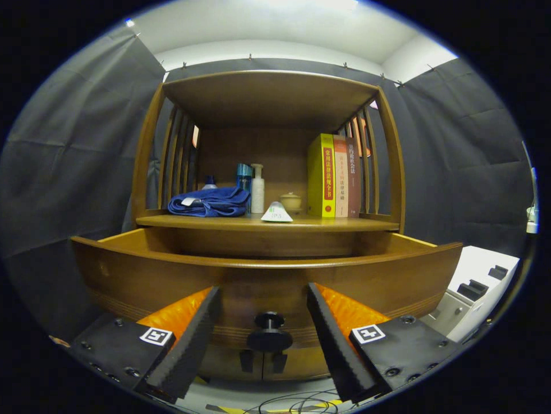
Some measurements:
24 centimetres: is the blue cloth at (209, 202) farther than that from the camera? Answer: yes
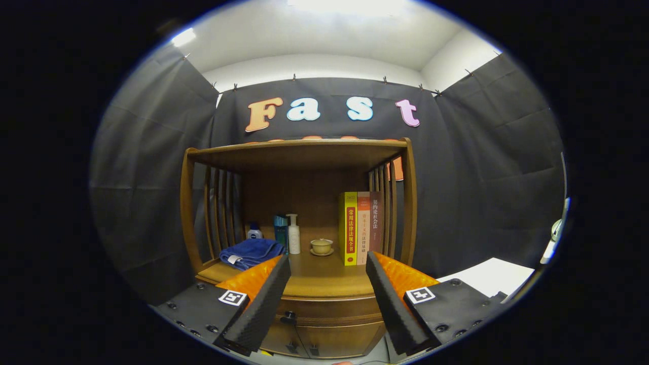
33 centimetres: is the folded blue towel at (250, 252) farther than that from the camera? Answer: yes
